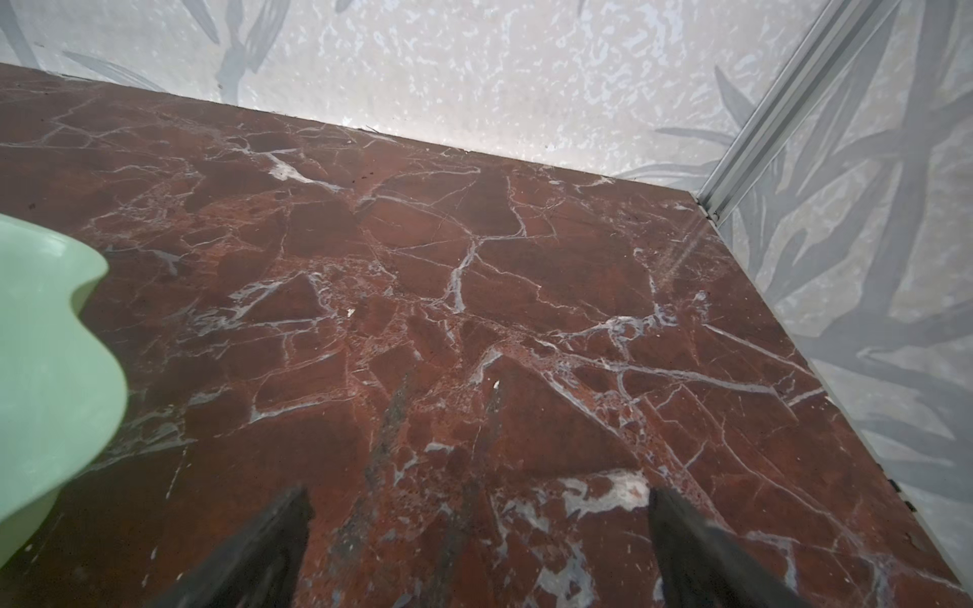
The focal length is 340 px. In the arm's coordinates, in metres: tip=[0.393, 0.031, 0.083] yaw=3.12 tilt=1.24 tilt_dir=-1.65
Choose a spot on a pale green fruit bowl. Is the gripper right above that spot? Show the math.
Pale green fruit bowl: pixel (69, 374)
Going straight down, the gripper lands at: (443, 558)
Error right in the picture: about -0.134 m
Error up in the picture: about 0.037 m
Picture right, in the arm's axes = (cos(yaw), sin(yaw)) = (cos(3.12), sin(3.12)) = (-1.000, 0.022)
Picture up, in the arm's axes = (-sin(yaw), cos(yaw)) = (-0.022, -1.000)
Move = error right * picture right + error up * picture up = -0.134 * (-1.000, 0.022) + 0.037 * (-0.022, -1.000) = (0.133, -0.040) m
New position = tip + move = (0.393, 0.031) + (0.133, -0.040) = (0.526, -0.009) m
Distance to move = sqrt(0.133^2 + (-0.040)^2) = 0.139 m
Lined up (within 0.02 m)? 0.139 >= 0.02, so no
